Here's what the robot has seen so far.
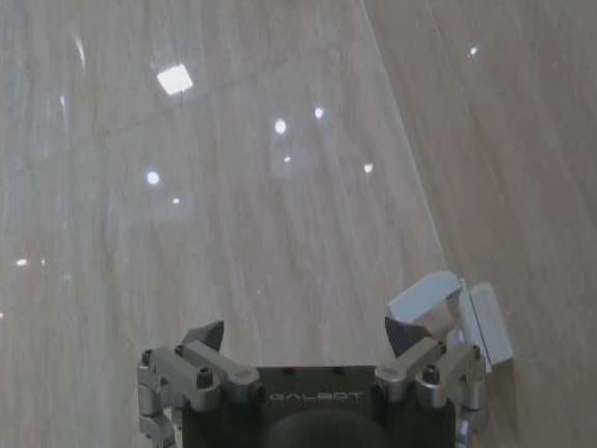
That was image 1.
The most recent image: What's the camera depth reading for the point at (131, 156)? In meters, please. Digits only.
0.798
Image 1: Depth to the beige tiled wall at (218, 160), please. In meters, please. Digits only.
0.761
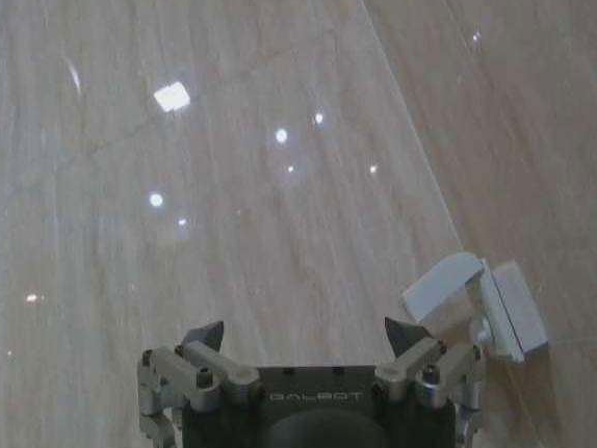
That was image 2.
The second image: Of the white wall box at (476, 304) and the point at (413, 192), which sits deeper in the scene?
point at (413, 192)
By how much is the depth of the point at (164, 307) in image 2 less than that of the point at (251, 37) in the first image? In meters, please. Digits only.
0.216
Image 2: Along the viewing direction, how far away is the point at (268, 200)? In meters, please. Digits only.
0.668
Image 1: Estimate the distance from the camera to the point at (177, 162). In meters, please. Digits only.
0.775
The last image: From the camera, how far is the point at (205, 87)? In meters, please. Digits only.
0.785
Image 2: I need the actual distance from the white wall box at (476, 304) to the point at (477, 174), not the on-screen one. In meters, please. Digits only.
0.154
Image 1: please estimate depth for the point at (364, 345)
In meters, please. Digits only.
0.619
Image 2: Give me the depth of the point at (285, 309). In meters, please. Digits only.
0.599
